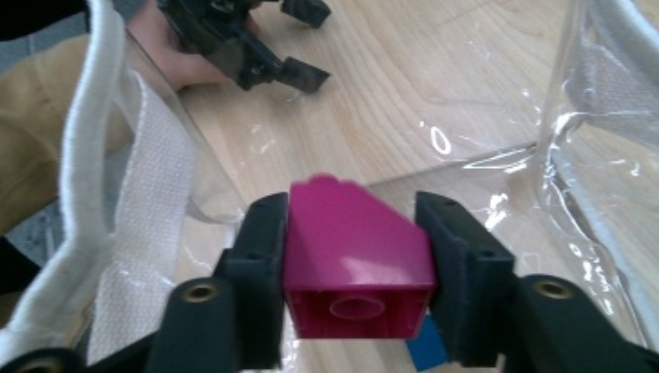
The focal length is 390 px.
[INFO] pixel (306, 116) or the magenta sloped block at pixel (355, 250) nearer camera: The magenta sloped block at pixel (355, 250)
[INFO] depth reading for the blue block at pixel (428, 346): 21 cm
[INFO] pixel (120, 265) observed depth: 14 cm
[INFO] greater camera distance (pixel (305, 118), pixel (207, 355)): Pixel (305, 118)
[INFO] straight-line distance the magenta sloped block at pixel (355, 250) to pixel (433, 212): 2 cm
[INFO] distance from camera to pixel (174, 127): 15 cm
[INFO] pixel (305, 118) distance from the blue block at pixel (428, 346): 20 cm
